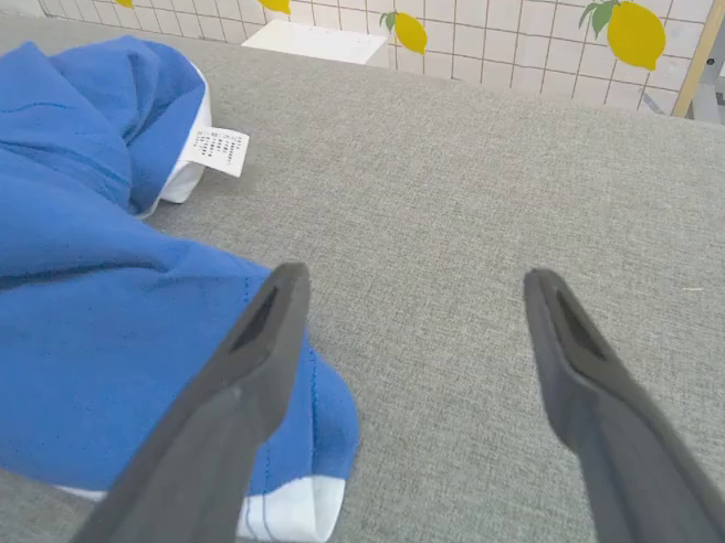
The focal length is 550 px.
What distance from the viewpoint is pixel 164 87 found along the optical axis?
26.4cm

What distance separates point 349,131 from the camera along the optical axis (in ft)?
0.999

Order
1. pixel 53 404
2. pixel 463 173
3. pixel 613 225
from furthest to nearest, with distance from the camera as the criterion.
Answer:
pixel 463 173
pixel 613 225
pixel 53 404

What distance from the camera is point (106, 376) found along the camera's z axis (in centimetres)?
16.4

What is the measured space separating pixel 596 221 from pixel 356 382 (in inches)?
5.25

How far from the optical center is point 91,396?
0.162m

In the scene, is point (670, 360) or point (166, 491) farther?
point (670, 360)

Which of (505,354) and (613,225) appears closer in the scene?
(505,354)

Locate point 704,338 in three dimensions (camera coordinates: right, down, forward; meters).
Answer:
(0.128, 0.025, 0.197)

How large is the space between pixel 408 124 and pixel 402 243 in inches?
4.01

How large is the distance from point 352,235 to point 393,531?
12.3cm

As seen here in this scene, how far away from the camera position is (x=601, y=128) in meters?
0.306

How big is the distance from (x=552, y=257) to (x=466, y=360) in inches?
2.56

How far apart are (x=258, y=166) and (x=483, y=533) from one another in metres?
0.199

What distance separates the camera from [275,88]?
34.7 centimetres

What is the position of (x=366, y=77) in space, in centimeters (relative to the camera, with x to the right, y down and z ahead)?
(0.3, -13.2, 36.4)

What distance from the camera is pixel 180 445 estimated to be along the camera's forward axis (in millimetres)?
70

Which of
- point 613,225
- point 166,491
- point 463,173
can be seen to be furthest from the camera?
point 463,173

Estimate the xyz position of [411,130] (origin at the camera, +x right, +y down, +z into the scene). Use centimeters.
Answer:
(2.8, -8.0, 30.4)

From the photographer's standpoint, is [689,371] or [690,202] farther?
[690,202]

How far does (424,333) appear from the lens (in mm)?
207

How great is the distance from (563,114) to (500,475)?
9.16 inches

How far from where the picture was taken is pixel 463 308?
0.214 m
